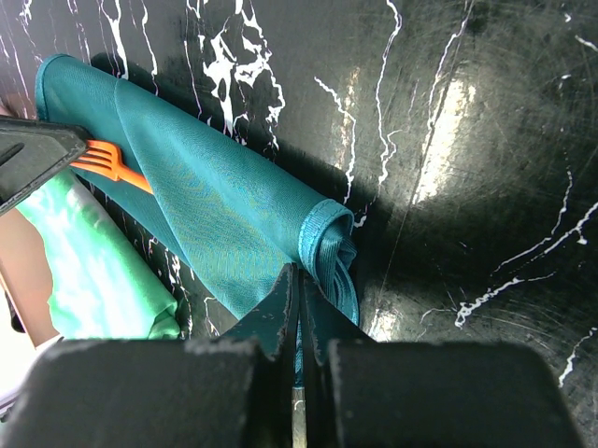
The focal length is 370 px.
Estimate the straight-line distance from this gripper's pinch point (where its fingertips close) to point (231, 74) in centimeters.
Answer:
8.7

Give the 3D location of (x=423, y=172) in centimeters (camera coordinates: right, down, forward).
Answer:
(3.5, -1.6, 10.7)

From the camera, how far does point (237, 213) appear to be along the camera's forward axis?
0.528 feet

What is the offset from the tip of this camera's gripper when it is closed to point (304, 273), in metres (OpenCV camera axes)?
(0.002, -0.003, -0.014)

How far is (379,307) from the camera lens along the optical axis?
5.42 inches

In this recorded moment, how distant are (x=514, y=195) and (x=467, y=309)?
3.9 centimetres

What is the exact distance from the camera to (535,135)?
0.276 ft

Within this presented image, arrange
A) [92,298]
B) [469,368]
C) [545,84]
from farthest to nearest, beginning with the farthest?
[92,298], [545,84], [469,368]

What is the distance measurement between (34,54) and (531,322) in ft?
1.375

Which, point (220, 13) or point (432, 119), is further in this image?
point (220, 13)

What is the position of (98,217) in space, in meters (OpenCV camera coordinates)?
(-0.172, -0.008, 0.306)

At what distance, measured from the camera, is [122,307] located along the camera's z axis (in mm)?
308

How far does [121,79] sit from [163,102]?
4.2 cm

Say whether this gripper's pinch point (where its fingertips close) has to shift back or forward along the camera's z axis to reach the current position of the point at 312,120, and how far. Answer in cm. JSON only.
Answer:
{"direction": "back", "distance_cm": 2.0}

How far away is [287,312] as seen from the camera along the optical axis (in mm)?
96

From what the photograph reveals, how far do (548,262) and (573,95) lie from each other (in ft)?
0.131

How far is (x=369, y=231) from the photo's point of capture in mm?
128

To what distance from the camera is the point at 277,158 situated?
0.148 m

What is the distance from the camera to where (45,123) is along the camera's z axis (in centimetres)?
22.1

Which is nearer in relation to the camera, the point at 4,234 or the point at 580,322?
the point at 580,322

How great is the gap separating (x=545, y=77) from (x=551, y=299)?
5.5 cm

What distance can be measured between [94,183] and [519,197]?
26.7cm

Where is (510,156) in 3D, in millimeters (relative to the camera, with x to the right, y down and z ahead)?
(51, -18, 89)

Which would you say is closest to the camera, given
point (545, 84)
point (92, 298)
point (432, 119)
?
point (545, 84)

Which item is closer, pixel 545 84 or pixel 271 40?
pixel 545 84

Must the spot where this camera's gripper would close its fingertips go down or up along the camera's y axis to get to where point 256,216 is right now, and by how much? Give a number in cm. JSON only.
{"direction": "up", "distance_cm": 2.4}

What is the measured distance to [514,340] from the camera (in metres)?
0.105
